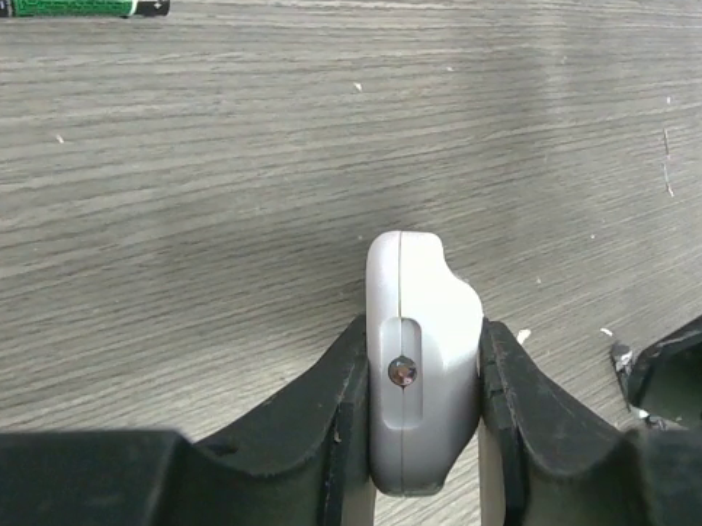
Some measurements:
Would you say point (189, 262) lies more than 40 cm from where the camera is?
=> No
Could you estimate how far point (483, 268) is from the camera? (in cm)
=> I'd estimate 26.0 cm.
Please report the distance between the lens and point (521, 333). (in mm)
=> Point (521, 333) sits about 274 mm away.
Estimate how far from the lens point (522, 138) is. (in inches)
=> I'd estimate 10.6 in.
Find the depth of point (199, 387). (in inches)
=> Looks like 7.8 in.
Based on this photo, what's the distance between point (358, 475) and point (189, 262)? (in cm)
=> Approximately 11.1 cm.
